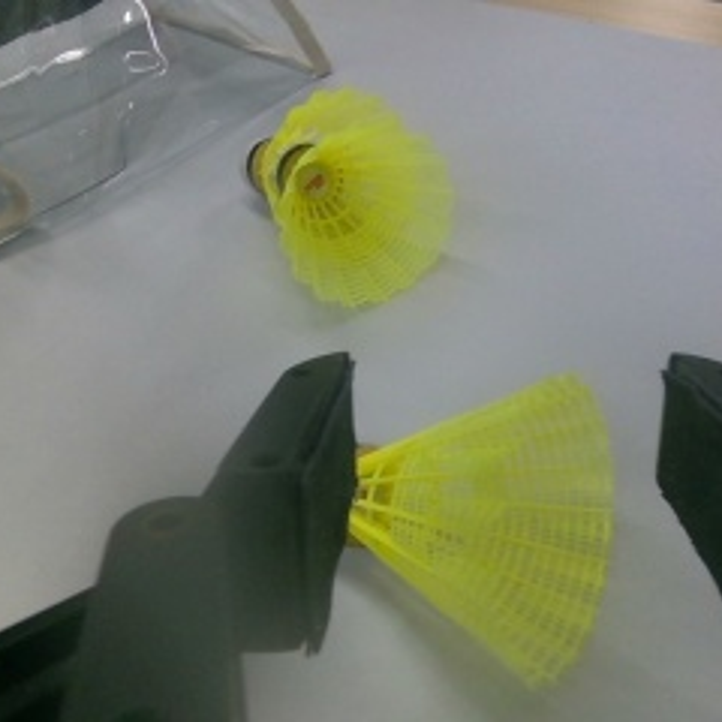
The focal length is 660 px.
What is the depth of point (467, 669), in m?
0.15
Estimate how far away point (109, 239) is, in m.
0.29
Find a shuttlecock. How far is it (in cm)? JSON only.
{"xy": [347, 172], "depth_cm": 26.3}
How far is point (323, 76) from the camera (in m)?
0.38
